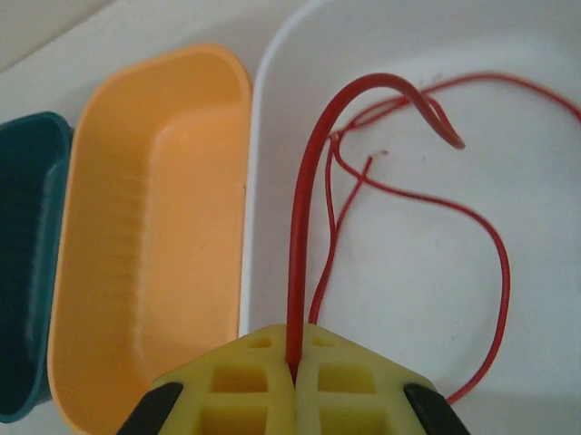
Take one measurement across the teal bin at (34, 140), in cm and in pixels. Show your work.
Physical size ≈ 22.9 cm
Edge pixels: (35, 114), (35, 404)
Size in the image = 404 - 114 = 290 px
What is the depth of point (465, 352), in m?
0.179
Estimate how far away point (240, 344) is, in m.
0.079
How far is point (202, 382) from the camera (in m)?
0.064
